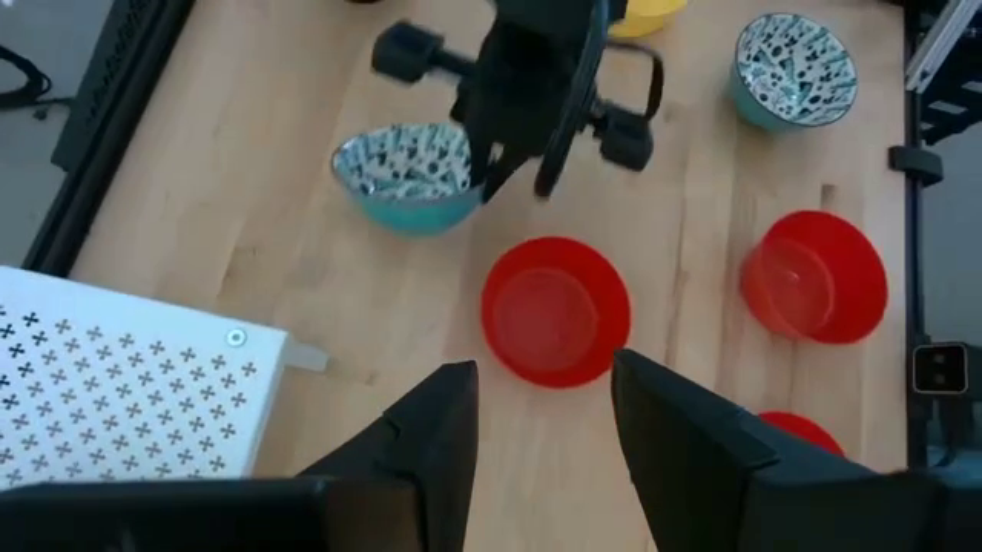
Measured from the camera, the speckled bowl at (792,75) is 506 millimeters away.
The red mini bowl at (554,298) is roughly 119 millimeters across.
